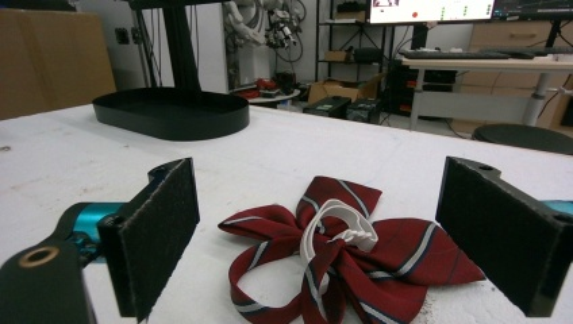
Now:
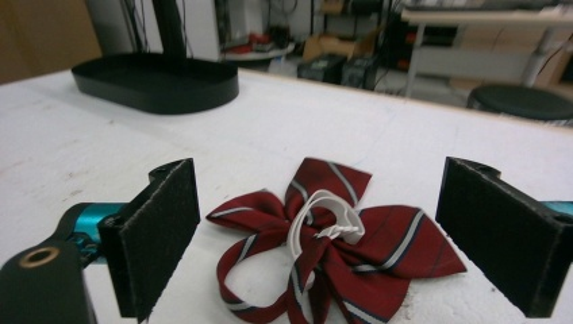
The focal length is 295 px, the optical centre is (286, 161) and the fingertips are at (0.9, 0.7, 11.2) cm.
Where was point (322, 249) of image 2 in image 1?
[336, 250]
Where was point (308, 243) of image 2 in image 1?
[321, 248]
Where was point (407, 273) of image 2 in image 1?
[423, 279]
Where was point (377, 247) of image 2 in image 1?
[391, 255]
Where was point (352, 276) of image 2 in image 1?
[367, 279]
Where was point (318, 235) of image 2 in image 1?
[331, 240]
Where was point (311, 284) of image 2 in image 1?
[325, 287]
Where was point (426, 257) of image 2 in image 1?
[441, 265]
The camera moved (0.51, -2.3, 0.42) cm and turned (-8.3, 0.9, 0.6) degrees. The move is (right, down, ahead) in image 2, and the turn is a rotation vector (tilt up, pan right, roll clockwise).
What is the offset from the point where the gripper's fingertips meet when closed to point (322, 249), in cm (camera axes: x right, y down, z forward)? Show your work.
In image 1: (336, 250)
Lens distortion: small
With the camera's turn undone = (336, 250) rotated by (8.3, -0.9, -0.6) degrees = (330, 204)
Parallax in y = 204 - 249 = -45 px
Pixels from centre = 204 - 161 = 43 px
Depth = (focal length · move down - pixels from centre · move ahead) / parallax = (295 · (-2.3) - 43 · 0.42) / (-45) = (-678.5 - 18.06) / (-45) = -696.56 / (-45) = 15.5 cm
Right of the camera = (x - centre x) · depth / focal length = (322 - 286) · 15.5 / 295 = 1.9 cm
Down from the camera = (y - centre y) · depth / focal length = (249 - 161) · 15.5 / 295 = 4.6 cm
From the fingertips = (right, down, depth) - fingertips = (1.9, 4.6, 15.5) - (0.9, 0.7, 11.2) = (1.0, 3.9, 4.3) cm
Would the fingertips close on that exact spot? no
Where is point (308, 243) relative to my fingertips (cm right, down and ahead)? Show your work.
In image 1: (321, 248)
Lens distortion: small
With the camera's turn undone = (321, 248) rotated by (8.3, -0.9, -0.6) degrees = (316, 203)
Parallax in y = 203 - 243 = -40 px
Pixels from centre = 203 - 161 = 42 px
Depth = (focal length · move down - pixels from centre · move ahead) / parallax = (295 · (-2.3) - 42 · 0.42) / (-40) = (-678.5 - 17.64) / (-40) = -696.14 / (-40) = 17.4 cm
Right of the camera = (x - centre x) · depth / focal length = (308 - 286) · 17.4 / 295 = 1.3 cm
Down from the camera = (y - centre y) · depth / focal length = (243 - 161) · 17.4 / 295 = 4.8 cm
From the fingertips = (right, down, depth) - fingertips = (1.3, 4.8, 17.4) - (0.9, 0.7, 11.2) = (0.4, 4.1, 6.2) cm
Would the fingertips close on that exact spot? no
